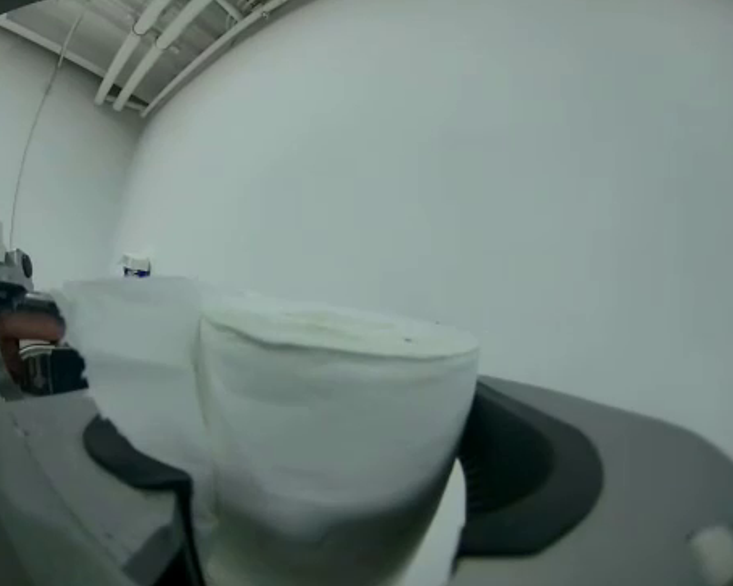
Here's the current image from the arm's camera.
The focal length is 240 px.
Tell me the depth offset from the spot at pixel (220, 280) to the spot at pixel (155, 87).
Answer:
approx. 48.3 centimeters
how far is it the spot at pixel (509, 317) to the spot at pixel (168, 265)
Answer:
approx. 112.0 centimeters
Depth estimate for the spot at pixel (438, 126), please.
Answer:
approx. 46.1 centimeters
